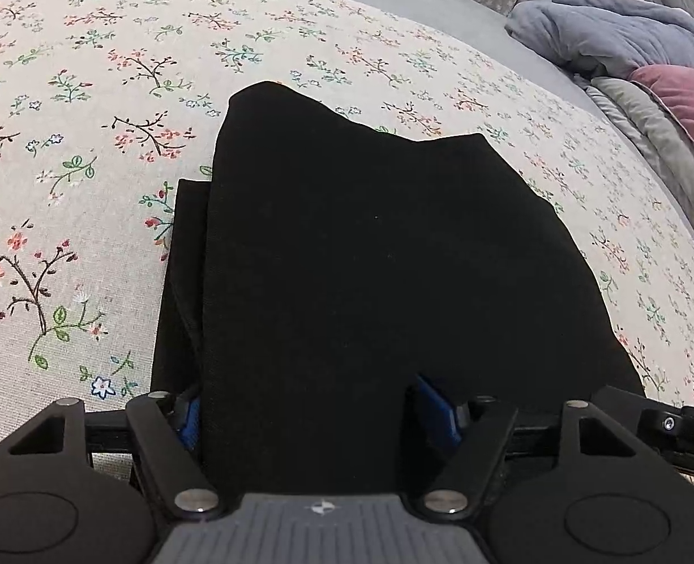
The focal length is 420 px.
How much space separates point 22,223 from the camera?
14.0cm

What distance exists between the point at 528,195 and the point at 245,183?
20.2 centimetres

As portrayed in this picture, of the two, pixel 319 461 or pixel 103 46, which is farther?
pixel 103 46

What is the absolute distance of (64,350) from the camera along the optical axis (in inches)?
4.77

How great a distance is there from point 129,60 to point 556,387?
0.331m

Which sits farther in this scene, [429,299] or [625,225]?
[625,225]

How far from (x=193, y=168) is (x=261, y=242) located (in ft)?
0.227

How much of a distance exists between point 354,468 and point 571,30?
3.499 feet

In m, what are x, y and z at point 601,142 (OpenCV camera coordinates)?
(0.392, -0.210, 0.522)

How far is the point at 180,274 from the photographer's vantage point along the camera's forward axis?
0.145 metres

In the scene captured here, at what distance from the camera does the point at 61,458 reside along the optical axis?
0.058 metres

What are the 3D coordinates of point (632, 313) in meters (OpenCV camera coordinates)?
(0.220, 0.024, 0.264)

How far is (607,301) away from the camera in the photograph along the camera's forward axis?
0.846 ft

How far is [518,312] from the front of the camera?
0.193 m

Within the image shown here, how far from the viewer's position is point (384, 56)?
0.371 metres

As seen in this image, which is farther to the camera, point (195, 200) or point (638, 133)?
point (638, 133)

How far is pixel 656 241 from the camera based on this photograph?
0.385m

